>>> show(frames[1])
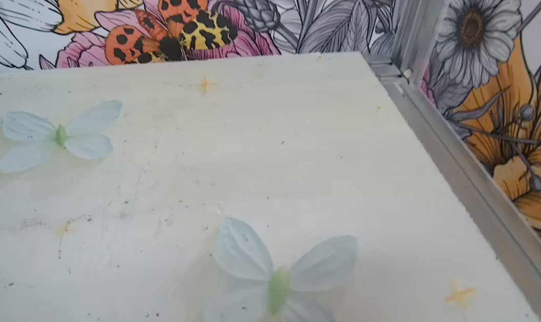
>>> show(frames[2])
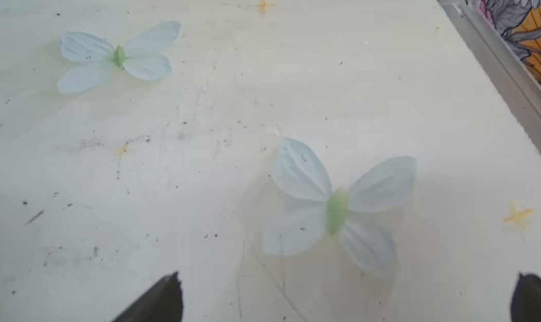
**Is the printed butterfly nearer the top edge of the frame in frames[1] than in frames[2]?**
no

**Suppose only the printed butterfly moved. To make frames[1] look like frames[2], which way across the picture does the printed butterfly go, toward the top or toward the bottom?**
toward the top

